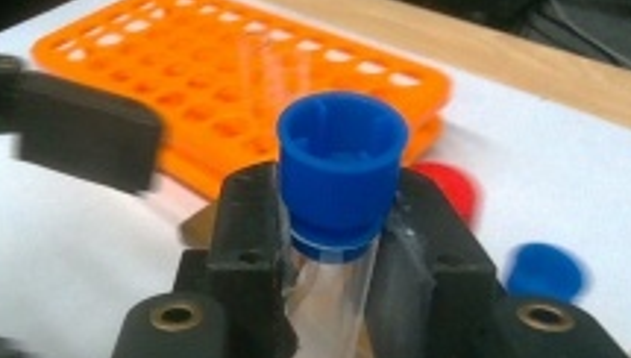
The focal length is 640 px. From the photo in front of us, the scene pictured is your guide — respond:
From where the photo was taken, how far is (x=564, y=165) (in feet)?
1.18

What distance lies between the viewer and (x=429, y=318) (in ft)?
0.23

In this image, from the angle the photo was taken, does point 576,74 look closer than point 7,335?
No

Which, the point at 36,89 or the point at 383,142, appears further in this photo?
the point at 36,89

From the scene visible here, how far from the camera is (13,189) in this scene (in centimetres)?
36.2

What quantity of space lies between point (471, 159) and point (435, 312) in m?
0.30

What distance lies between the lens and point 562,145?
373 mm

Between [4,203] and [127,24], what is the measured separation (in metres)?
0.14

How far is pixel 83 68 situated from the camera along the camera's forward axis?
37.3cm

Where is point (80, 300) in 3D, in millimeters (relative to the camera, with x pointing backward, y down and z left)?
(-296, 58, 112)

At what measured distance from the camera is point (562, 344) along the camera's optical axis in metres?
0.07

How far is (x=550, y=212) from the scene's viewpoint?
33.2 centimetres

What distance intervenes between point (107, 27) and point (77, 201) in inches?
5.04

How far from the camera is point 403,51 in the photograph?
1.613 ft

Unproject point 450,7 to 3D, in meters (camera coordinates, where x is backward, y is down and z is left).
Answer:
(-1.647, -0.434, -0.337)

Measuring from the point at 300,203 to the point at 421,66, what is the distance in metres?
0.29

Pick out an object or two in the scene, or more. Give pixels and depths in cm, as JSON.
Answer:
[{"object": "blue cap", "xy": [341, 183], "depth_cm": 6.7}]

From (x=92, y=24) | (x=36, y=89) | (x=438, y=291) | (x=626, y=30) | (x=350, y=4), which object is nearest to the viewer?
(x=438, y=291)
